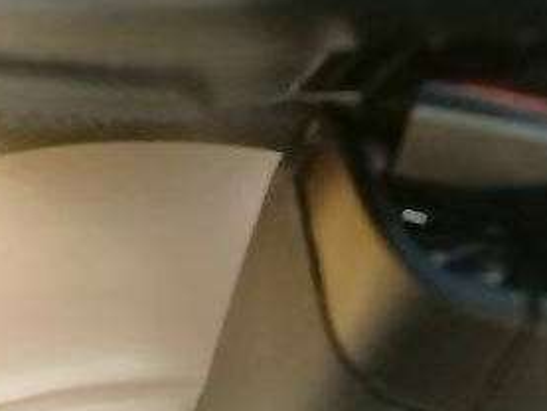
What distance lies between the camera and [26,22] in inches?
2.47

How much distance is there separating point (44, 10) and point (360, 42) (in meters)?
0.031

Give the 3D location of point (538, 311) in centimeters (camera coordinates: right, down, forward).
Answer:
(2.1, 0.9, 5.2)

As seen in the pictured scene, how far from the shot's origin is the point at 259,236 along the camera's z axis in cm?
6.5

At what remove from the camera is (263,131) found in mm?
71

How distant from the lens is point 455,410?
0.179 feet

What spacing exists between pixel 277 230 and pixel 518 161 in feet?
0.072

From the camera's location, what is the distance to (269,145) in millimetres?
75

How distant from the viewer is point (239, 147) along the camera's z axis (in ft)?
0.249

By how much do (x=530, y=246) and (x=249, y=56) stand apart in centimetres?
3.1

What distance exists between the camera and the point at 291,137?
0.231 ft

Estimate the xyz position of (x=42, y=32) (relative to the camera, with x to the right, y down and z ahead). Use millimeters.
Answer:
(-24, -18, 63)

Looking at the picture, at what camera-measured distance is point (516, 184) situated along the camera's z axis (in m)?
0.060

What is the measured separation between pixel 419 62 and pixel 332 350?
2.7 centimetres

